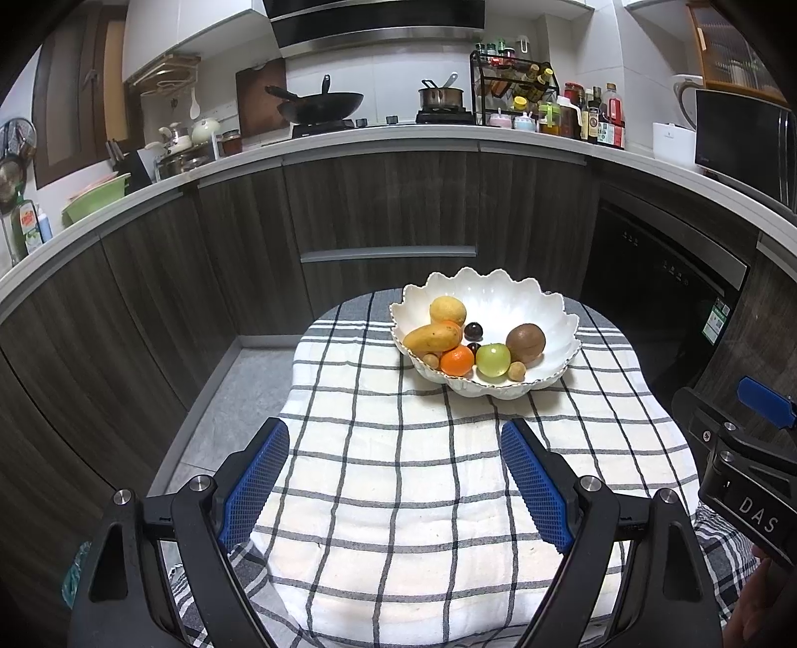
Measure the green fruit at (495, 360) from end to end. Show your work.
Real size ≈ 4.8 cm
Endpoints: (475, 360), (511, 360)
Size in pixels = 511 - 475 = 36 px
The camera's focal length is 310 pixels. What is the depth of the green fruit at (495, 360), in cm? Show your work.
Depth = focal length × real size / size in pixels = 310 × 4.8 / 36 = 41.3 cm
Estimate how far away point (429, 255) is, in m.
0.946
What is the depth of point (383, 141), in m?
0.735
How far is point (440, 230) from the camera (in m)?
0.897
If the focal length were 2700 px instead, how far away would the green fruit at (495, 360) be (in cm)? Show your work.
Depth = focal length × real size / size in pixels = 2700 × 4.8 / 36 = 360.0 cm
